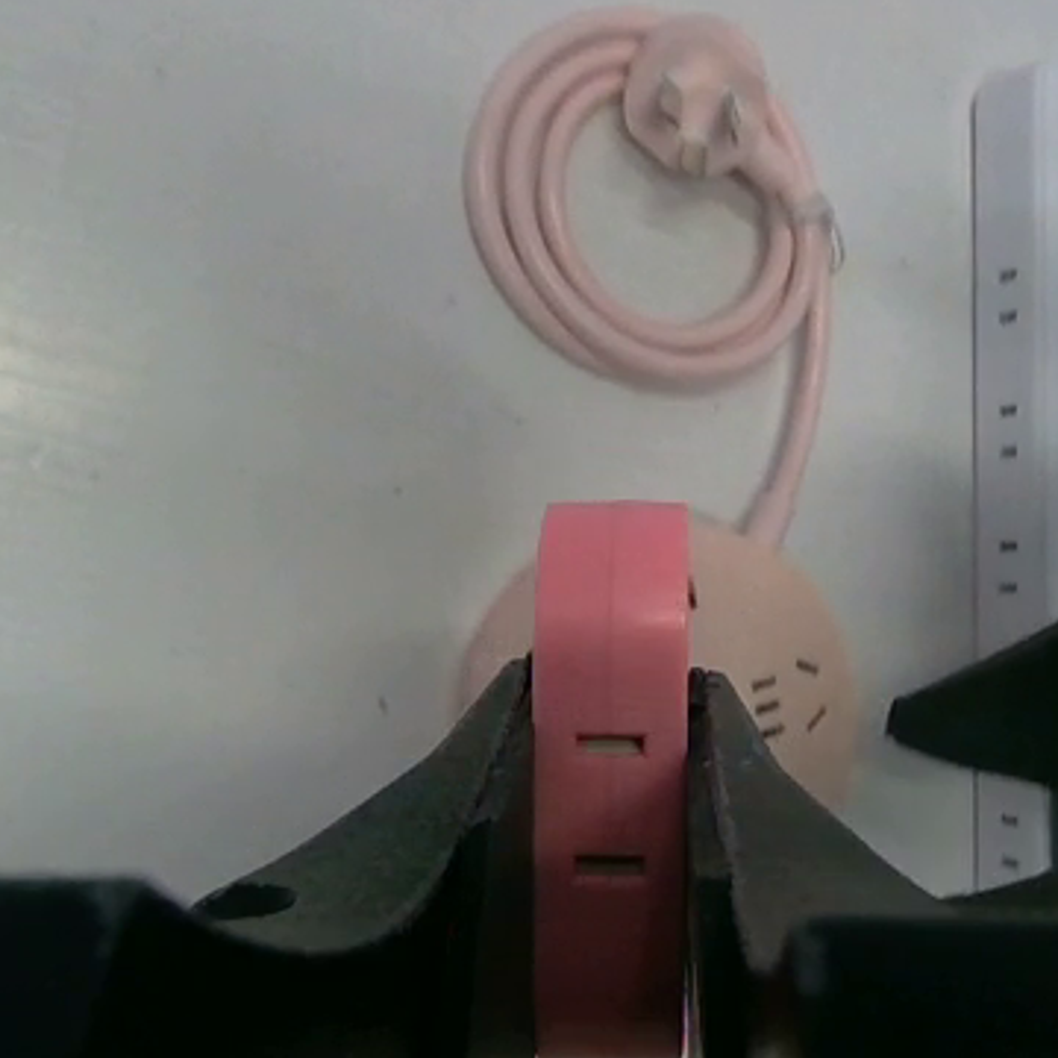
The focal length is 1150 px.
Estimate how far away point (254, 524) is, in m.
0.256
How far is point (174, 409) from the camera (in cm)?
24.8
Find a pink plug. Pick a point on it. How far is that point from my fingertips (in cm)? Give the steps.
Where the fingertips would meet: pixel (625, 691), depth ~ 14.9 cm
Pink plug: pixel (612, 580), depth ~ 12.2 cm
Ahead = object depth - fingertip depth = 12.2 - 14.9 = -2.7 cm
Right of the fingertips ~ 0.0 cm
Down from the fingertips ~ -1.5 cm
Total distance = sqrt(ahead**2 + right**2 + down**2) = sqrt((-2.7)**2 + 0.0**2 + (-1.5)**2) = 3.1 cm
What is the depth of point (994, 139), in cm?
35.9
